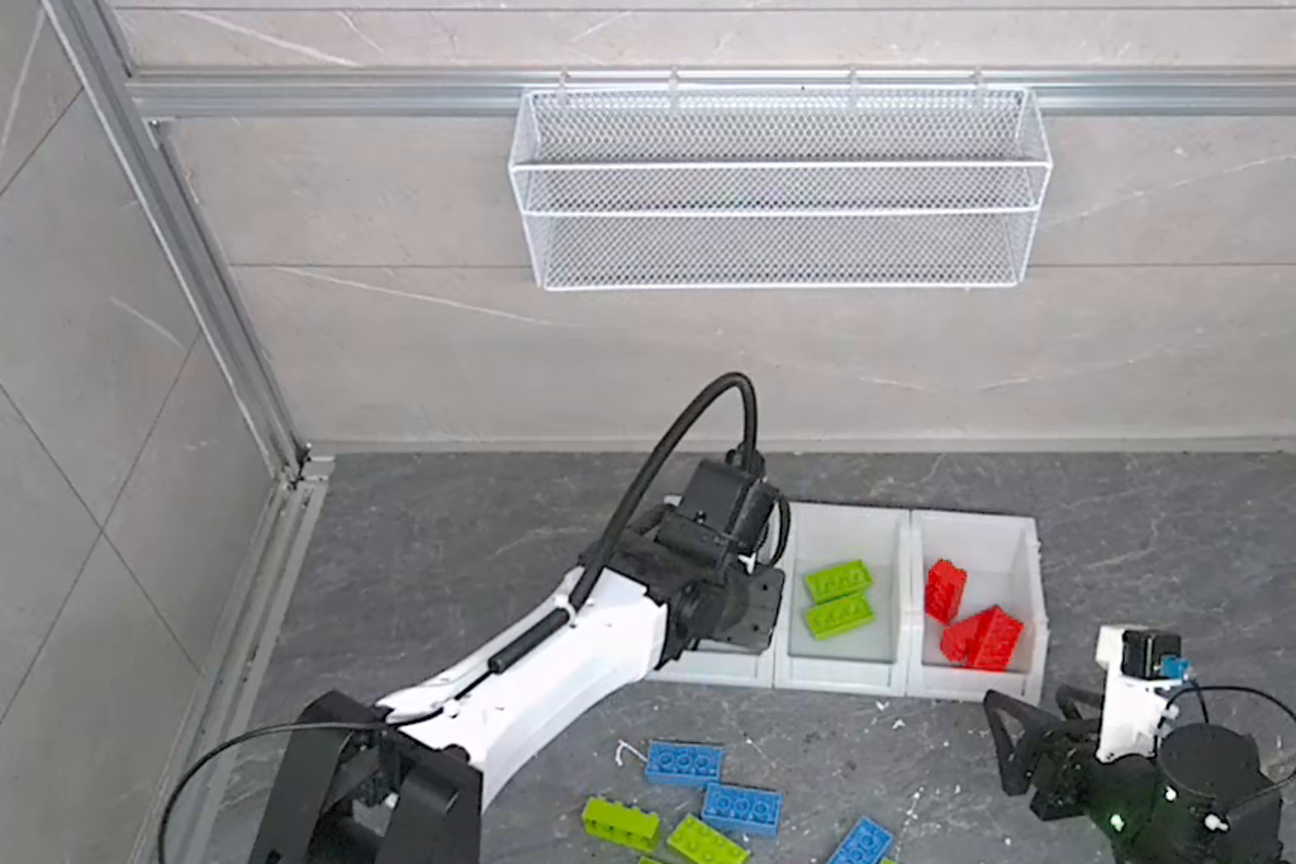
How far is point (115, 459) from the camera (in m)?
0.96
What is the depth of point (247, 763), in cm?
99.2
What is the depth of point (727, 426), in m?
1.25
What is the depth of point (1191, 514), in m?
1.18
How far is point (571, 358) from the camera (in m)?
1.18
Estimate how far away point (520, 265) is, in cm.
93.3
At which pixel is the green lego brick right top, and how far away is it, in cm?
(837, 616), 107.8 cm
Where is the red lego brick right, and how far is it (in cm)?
(946, 581), 104.5 cm
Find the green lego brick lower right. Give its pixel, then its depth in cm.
(846, 580), 110.1 cm
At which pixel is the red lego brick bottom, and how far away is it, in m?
(994, 634), 1.021 m
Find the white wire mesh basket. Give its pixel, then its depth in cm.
(891, 200), 89.9 cm
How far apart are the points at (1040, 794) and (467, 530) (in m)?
0.67
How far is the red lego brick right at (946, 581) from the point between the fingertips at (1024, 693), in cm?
21.8
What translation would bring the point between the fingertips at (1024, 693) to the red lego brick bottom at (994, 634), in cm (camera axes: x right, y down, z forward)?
1.4, -3.1, 17.7
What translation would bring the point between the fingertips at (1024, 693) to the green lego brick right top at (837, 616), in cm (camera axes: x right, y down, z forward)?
-12.7, -4.4, 23.4
